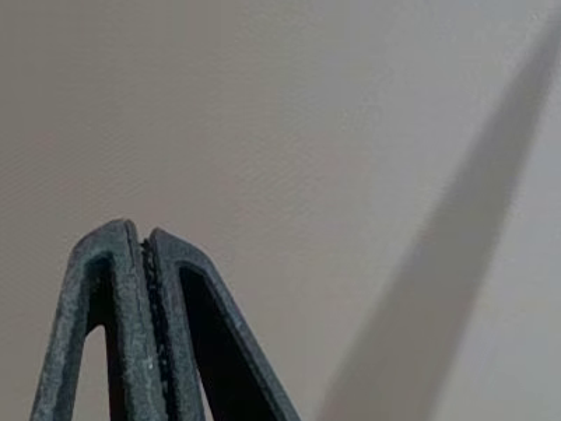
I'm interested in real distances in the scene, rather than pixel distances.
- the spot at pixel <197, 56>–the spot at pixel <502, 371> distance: 27cm
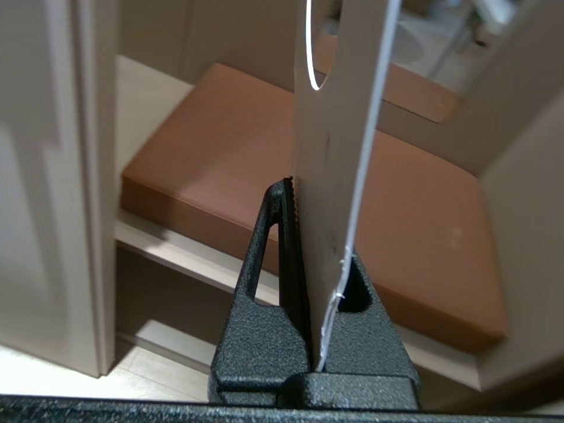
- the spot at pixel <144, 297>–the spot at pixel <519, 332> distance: 78cm
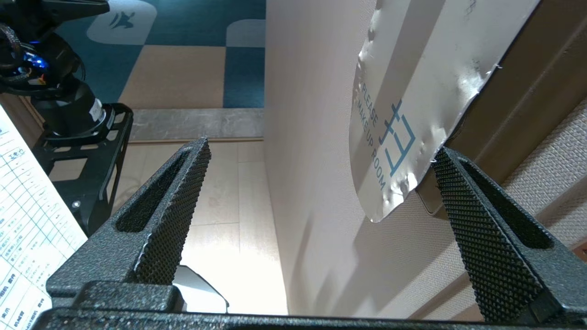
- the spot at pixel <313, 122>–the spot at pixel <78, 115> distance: 40cm
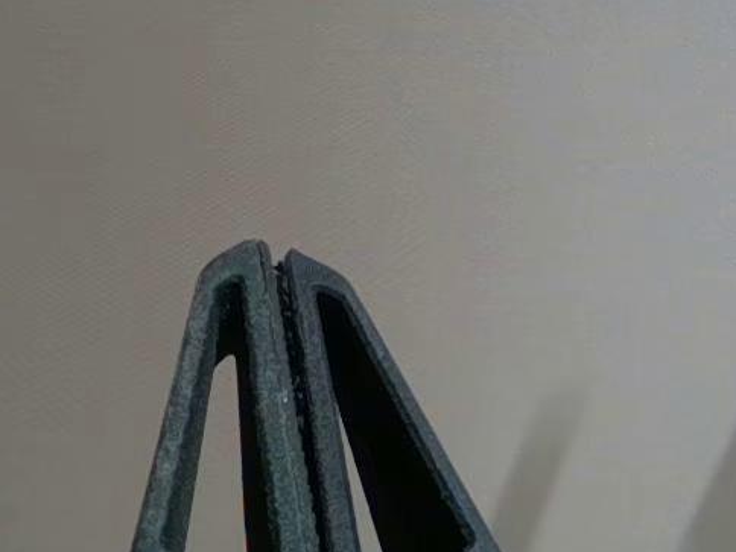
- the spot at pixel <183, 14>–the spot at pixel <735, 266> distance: 30cm
